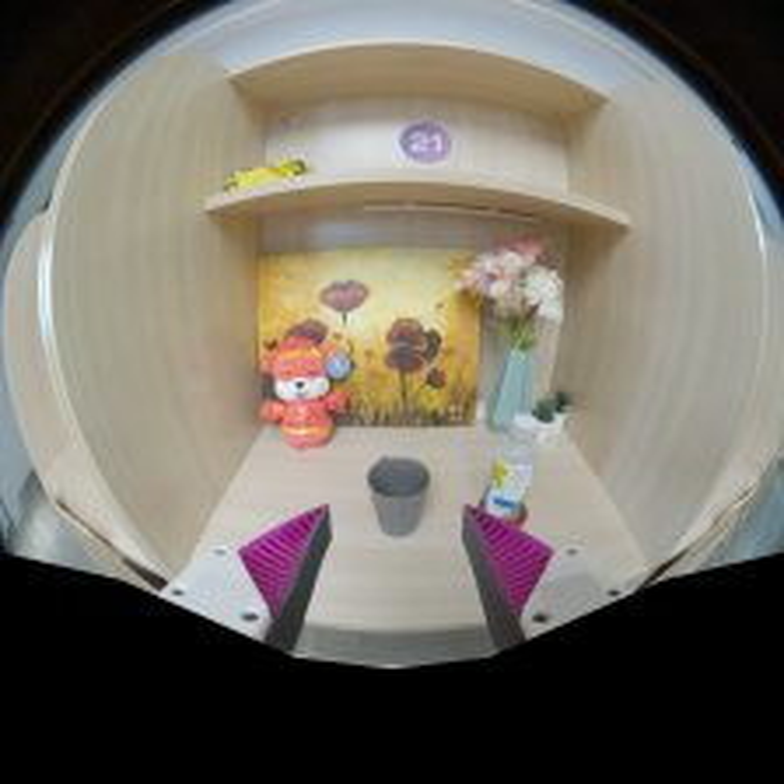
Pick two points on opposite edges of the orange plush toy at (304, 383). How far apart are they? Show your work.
Actual span ~ 22.3 cm
Edge pixels: (304, 341), (304, 449)
Span in the image = 449 - 341 = 108 px
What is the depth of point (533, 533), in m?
0.419
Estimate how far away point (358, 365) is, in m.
0.666
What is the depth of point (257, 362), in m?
0.667
